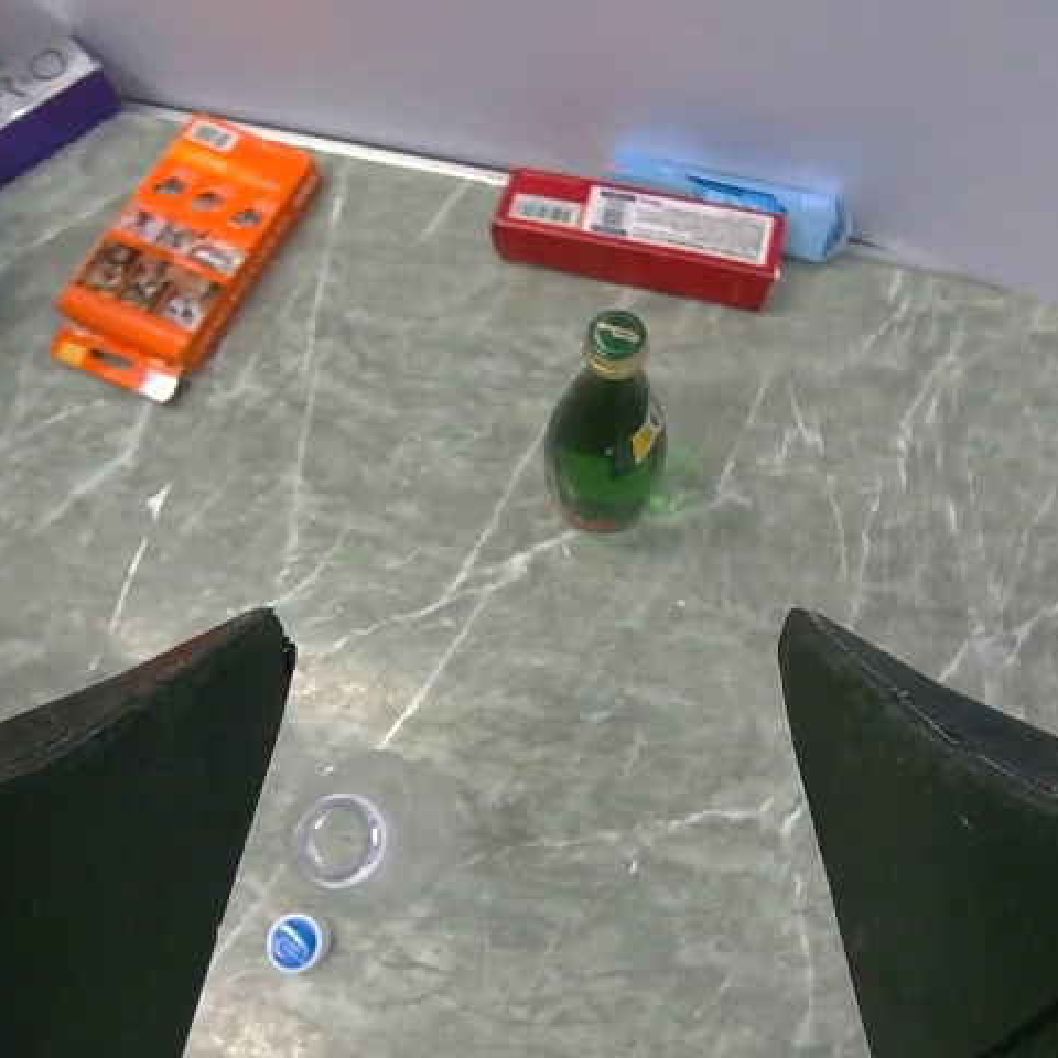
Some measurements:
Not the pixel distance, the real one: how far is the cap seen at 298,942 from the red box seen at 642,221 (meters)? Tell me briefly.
Straight-line distance, the cap seen at 298,942 to the red box seen at 642,221: 0.471 metres.
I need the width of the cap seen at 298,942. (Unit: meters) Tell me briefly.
The cap seen at 298,942 is approximately 0.030 metres in width.
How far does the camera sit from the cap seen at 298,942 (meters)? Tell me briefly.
The range from the camera to the cap seen at 298,942 is 0.454 metres.
